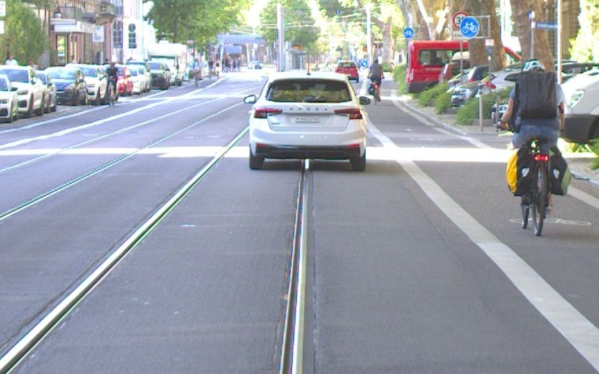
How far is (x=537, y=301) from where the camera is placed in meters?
15.4

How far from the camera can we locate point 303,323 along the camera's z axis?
14.2 meters

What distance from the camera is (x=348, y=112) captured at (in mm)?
33514

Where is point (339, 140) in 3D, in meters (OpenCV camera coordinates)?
(0.56, -0.65, 33.61)

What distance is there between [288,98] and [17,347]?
2099 cm

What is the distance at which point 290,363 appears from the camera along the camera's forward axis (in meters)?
12.2

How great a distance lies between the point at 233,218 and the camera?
76.5ft

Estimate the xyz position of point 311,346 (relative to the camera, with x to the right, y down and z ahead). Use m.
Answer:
(0.07, 0.87, 13.16)

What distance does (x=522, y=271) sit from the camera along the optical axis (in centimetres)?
1774

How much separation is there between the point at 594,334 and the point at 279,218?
9.79 metres

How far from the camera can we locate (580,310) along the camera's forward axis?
15118 mm

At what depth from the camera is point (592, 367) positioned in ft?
39.9

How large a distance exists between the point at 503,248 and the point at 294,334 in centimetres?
665

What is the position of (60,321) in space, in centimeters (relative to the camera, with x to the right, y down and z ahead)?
(-142, 80, 1426)

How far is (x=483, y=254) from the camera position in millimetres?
19381
